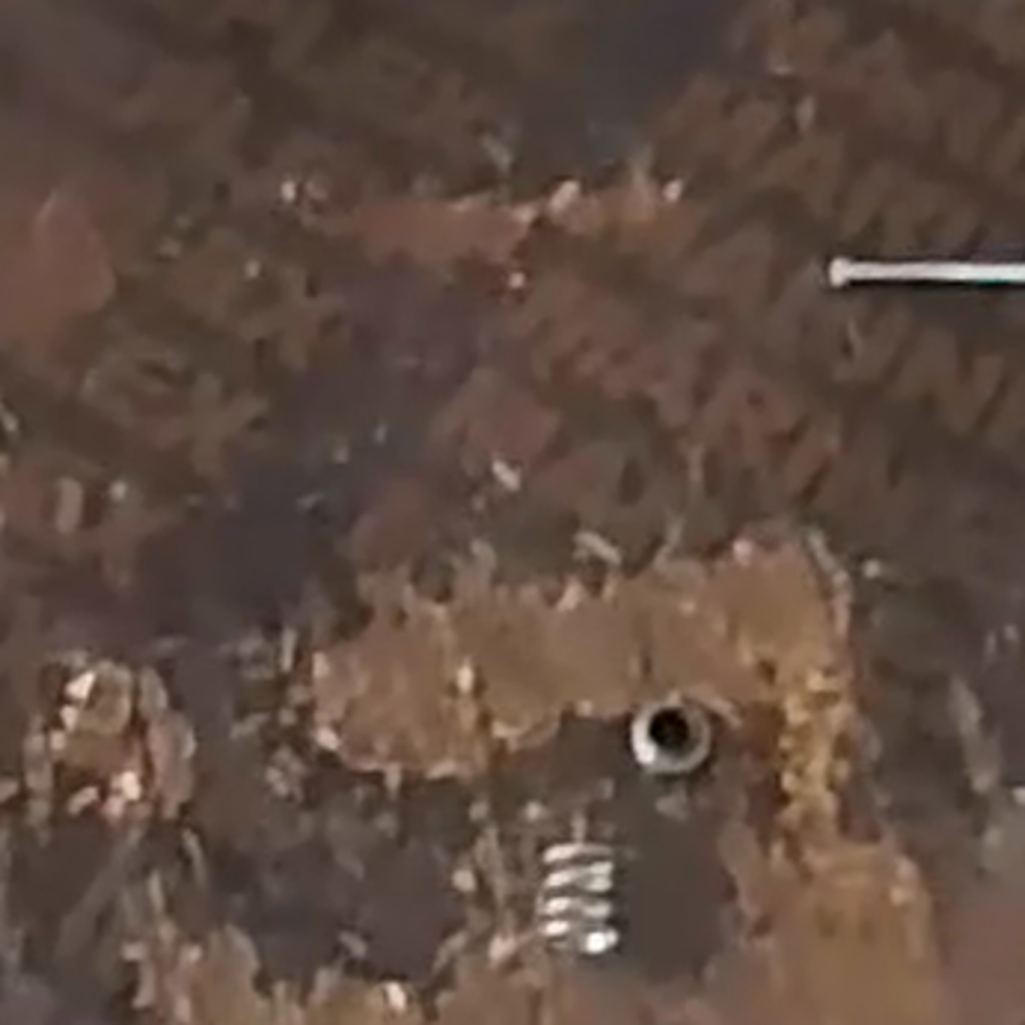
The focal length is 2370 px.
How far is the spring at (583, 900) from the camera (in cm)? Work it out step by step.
Edge pixels: (577, 841), (577, 958)
Physical size: about 3.3 cm
Size in pixels = 958 - 841 = 117 px
Depth = focal length * physical size / size in pixels = 2370 * 3.3 / 117 = 66.8 cm
